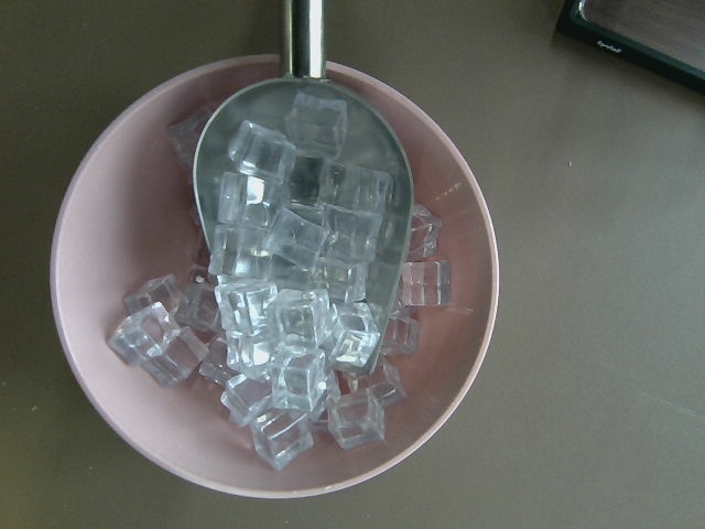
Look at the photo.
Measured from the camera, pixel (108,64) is 310 millimeters away.
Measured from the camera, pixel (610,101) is 327 millimeters away.
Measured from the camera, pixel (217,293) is 239 millimeters away.
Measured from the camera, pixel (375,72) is 318 millimeters away.
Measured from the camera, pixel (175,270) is 297 millimeters away.
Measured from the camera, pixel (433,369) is 269 millimeters away.
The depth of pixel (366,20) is 315 millimeters.
